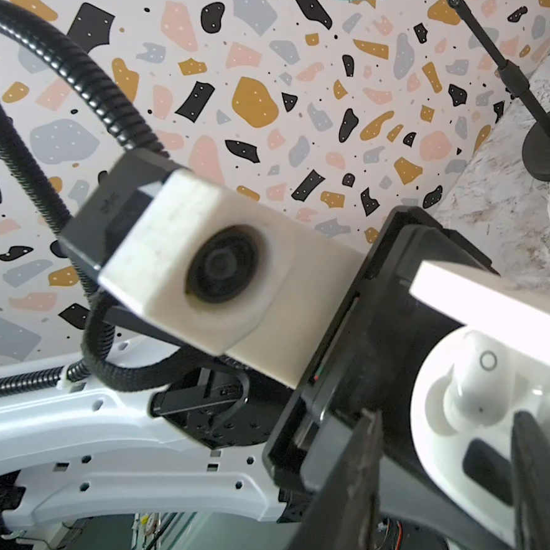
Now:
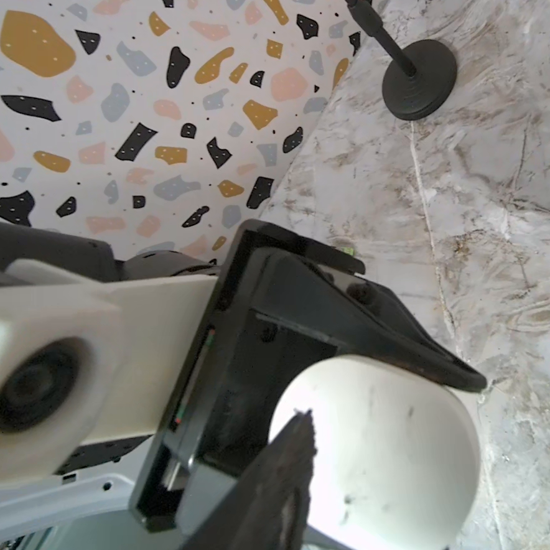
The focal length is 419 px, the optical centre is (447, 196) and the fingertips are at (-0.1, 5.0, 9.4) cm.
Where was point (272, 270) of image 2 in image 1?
[418, 241]
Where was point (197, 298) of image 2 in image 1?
[350, 263]
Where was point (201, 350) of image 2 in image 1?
[346, 314]
